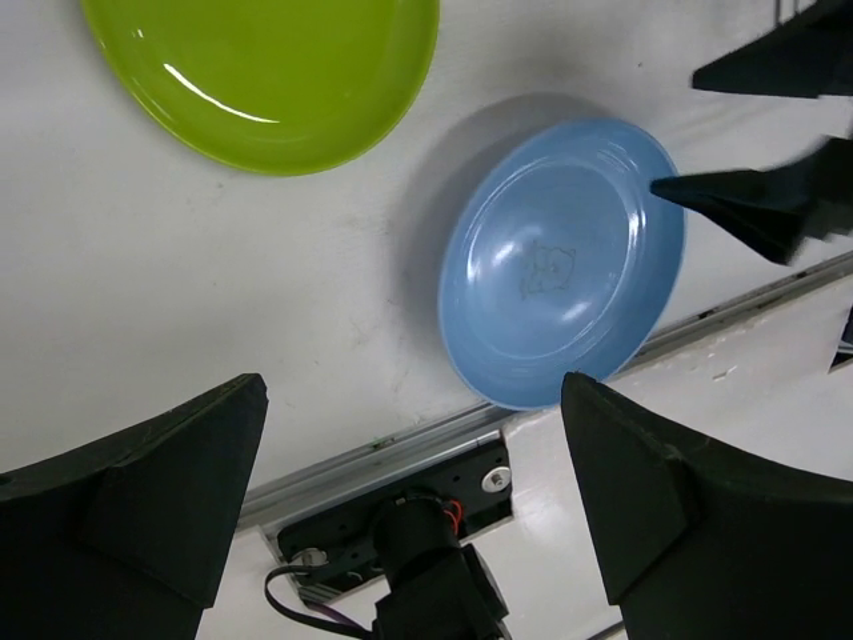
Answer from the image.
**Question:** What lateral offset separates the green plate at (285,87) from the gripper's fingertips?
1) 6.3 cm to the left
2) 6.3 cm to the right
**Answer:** 1

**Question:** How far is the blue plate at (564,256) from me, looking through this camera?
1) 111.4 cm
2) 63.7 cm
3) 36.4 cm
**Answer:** 3

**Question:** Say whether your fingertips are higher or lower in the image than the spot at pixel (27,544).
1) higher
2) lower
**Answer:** 1

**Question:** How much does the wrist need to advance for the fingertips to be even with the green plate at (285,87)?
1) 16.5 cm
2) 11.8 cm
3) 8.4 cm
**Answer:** 1

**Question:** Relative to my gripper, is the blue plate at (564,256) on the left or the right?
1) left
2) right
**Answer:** 2

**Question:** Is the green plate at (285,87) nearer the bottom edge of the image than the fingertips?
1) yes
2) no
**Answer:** 2

